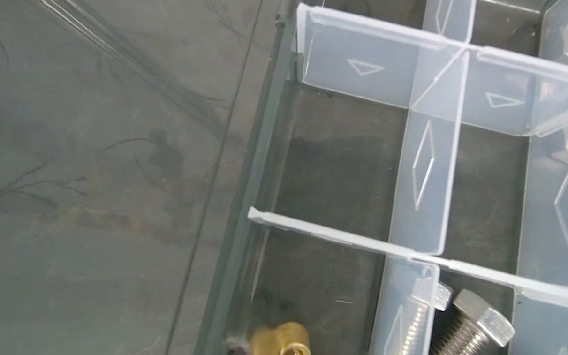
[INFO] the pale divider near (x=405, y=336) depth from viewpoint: 107 millimeters.
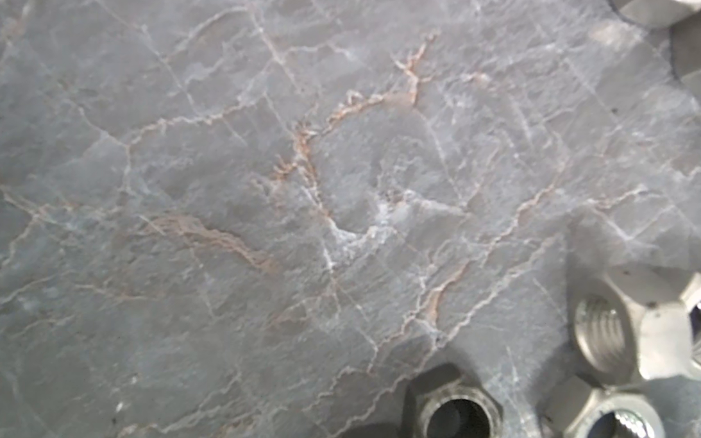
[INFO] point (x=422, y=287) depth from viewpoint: 103 millimeters.
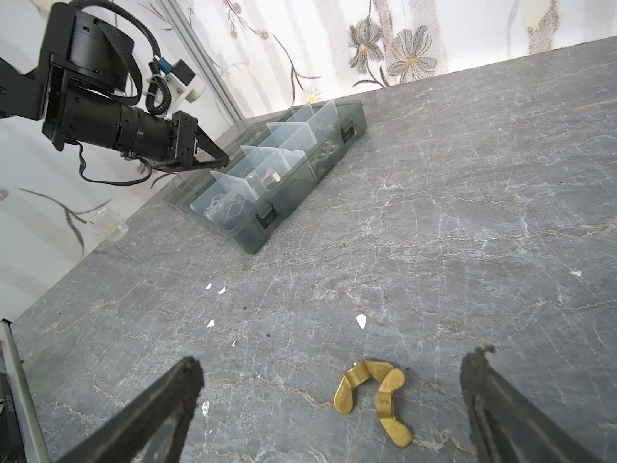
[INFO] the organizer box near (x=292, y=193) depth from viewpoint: 383 millimeters.
